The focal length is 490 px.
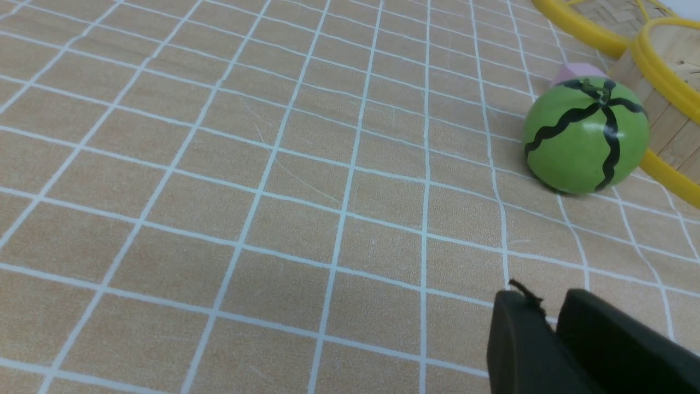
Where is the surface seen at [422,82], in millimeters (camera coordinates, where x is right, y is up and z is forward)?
(57, 99, 405)

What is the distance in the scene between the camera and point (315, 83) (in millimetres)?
363

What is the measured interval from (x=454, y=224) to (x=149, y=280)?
170 mm

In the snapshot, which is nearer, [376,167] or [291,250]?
[291,250]

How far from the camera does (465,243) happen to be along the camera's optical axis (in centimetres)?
28.7

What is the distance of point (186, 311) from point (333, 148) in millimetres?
144

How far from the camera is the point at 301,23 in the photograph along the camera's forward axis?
0.420 meters

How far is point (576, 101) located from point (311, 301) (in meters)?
0.202

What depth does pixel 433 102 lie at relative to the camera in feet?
1.272

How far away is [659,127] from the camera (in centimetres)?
37.8

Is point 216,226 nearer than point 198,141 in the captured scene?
Yes

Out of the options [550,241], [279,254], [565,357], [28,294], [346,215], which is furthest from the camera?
[550,241]

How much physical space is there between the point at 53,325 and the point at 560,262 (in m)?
0.262

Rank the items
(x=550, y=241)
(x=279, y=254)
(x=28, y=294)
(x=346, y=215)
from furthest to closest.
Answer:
(x=550, y=241), (x=346, y=215), (x=279, y=254), (x=28, y=294)

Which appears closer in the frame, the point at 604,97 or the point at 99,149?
the point at 99,149

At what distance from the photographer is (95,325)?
0.201 metres

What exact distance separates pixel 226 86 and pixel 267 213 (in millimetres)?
115

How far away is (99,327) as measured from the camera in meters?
0.201

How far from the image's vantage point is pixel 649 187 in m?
0.381

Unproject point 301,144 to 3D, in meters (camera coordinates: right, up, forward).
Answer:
(-0.033, 0.037, 0.311)

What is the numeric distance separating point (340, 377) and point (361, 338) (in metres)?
0.022

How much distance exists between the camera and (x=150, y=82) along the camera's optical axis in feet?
1.035

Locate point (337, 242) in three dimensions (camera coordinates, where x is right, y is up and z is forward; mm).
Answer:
(-9, -21, 263)
